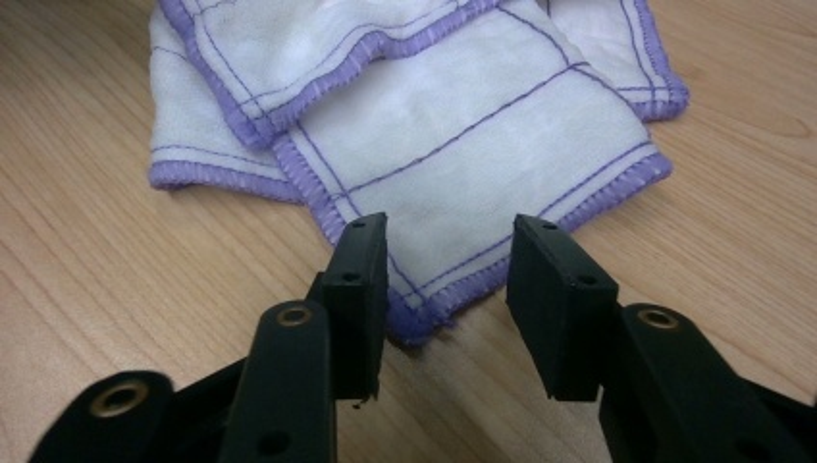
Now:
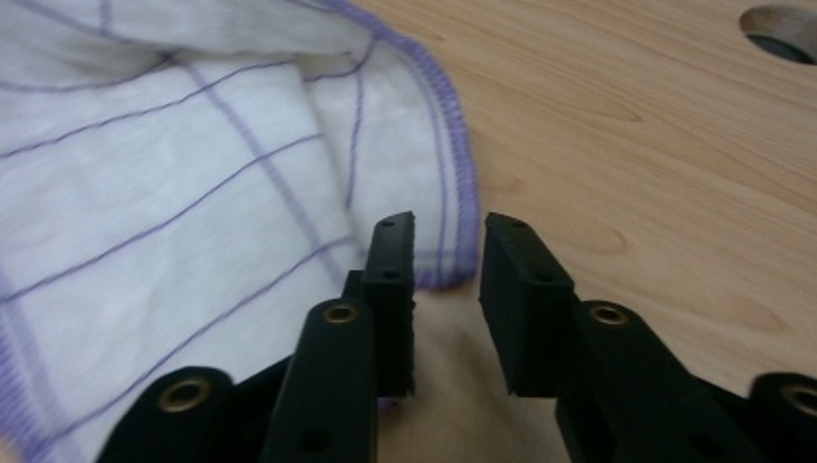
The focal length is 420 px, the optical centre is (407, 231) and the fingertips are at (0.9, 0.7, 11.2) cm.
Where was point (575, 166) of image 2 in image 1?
[752, 66]
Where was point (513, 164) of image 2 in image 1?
[692, 57]
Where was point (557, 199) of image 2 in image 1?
[738, 89]
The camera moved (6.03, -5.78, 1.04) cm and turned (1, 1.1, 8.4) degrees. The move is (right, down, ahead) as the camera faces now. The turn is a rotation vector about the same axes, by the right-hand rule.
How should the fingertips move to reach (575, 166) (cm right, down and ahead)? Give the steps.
In image 1: (752, 66)
Lens distortion: small
With the camera's turn undone = (752, 66) rotated by (-1, -1.1, -8.4) degrees = (710, 30)
Parallax in y = 30 - 166 = -136 px
Pixels from centre = 30 - 231 = -201 px
Depth = (focal length · move down - pixels from centre · move ahead) / parallax = (420 · (-5.78) - (-201) · 1.04) / (-136) = (-2427.6 - (-209.04)) / (-136) = -2218.56 / (-136) = 16.3 cm
Right of the camera = (x - centre x) · depth / focal length = (575 - 407) · 16.3 / 420 = 6.5 cm
Down from the camera = (y - centre y) · depth / focal length = (166 - 231) · 16.3 / 420 = -2.5 cm
Offset = (right, down, depth) - fingertips = (6.5, -2.5, 16.3) - (0.9, 0.7, 11.2) = (5.6, -3.2, 5.1) cm
If I closed now, would that point be between the fingertips? no
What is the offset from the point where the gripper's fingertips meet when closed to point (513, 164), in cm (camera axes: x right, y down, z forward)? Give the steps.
In image 1: (692, 57)
Lens distortion: small
With the camera's turn undone = (692, 57) rotated by (-1, -1.1, -8.4) degrees = (651, 29)
Parallax in x = 651 - 513 = 138 px
Pixels from centre = 651 - 407 = 244 px
Depth = (focal length · move right - pixels from centre · move ahead) / parallax = (420 · 6.03 - 244 · 1.04) / 138 = (2532.6 - 253.76) / 138 = 2278.84 / 138 = 16.5 cm
Right of the camera = (x - centre x) · depth / focal length = (513 - 407) · 16.5 / 420 = 4.2 cm
Down from the camera = (y - centre y) · depth / focal length = (164 - 231) · 16.5 / 420 = -2.6 cm
Offset = (right, down, depth) - fingertips = (4.2, -2.6, 16.5) - (0.9, 0.7, 11.2) = (3.3, -3.3, 5.3) cm
If I closed now, would that point be between the fingertips? no
